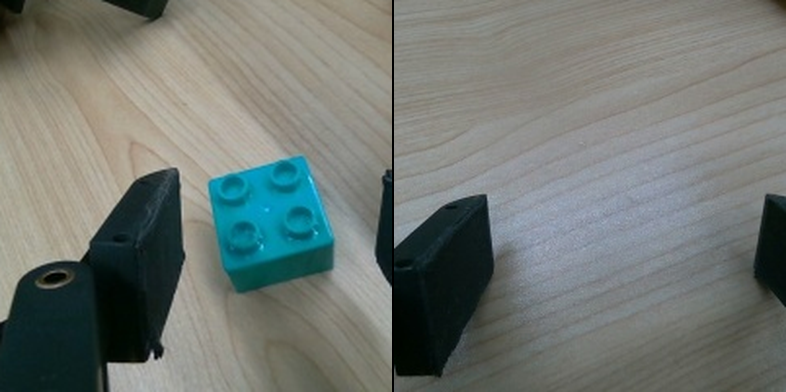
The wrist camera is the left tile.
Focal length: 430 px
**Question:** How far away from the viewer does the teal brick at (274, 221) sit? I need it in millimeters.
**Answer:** 120mm

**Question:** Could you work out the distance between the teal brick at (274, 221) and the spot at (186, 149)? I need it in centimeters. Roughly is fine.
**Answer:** 6cm

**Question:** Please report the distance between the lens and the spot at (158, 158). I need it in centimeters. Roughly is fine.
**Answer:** 17cm

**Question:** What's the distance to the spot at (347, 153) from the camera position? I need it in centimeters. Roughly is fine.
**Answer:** 15cm

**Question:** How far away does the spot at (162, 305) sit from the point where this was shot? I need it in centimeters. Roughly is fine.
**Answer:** 9cm

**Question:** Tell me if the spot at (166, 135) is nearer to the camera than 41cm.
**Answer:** yes

